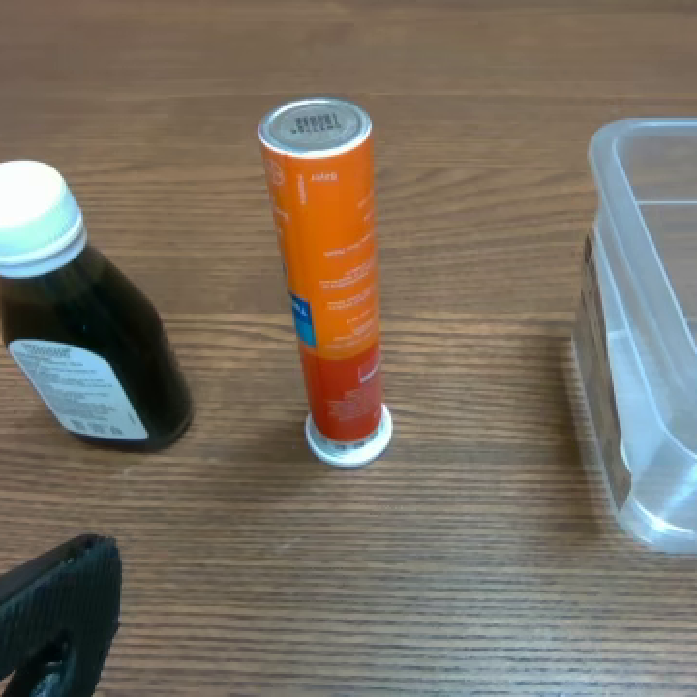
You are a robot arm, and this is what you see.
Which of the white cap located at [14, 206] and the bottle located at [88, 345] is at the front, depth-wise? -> the white cap
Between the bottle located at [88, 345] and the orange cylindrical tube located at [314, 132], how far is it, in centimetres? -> ~10.8 cm
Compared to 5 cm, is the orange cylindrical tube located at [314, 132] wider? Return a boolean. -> false
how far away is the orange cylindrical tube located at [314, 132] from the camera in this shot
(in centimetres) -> ~14.9 cm
